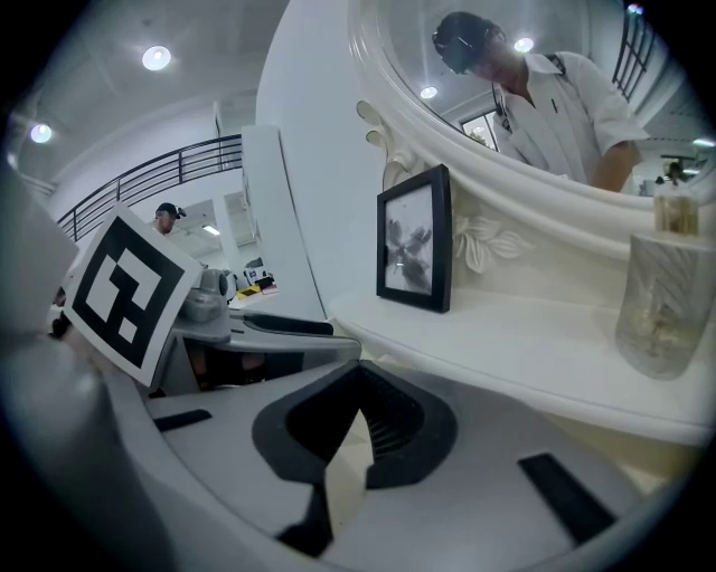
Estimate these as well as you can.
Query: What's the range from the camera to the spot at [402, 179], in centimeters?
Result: 22.8 cm
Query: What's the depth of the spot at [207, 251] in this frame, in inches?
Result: 102.9 in
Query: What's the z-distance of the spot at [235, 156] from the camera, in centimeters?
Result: 255.2 cm
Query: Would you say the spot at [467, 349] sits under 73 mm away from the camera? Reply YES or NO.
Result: NO
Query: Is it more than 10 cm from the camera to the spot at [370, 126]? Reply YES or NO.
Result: YES
